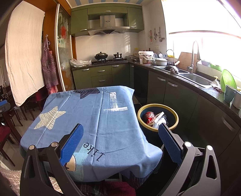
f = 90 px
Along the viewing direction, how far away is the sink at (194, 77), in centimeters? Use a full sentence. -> Along the camera's viewing axis, the sink at (194, 77) is 80.8 centimeters out.
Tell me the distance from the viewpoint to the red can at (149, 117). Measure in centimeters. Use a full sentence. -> The estimated depth of the red can at (149, 117) from the camera is 50.1 centimeters.
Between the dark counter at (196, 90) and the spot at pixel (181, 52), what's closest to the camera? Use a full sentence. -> Of the dark counter at (196, 90) and the spot at pixel (181, 52), the shallower in depth is the dark counter at (196, 90).
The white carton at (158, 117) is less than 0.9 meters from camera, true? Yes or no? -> yes
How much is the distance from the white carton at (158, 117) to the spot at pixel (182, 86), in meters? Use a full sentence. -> Measured point to point, the white carton at (158, 117) and the spot at pixel (182, 86) are 0.405 meters apart.
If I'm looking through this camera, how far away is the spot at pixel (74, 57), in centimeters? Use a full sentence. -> From the lens, the spot at pixel (74, 57) is about 202.3 centimeters away.
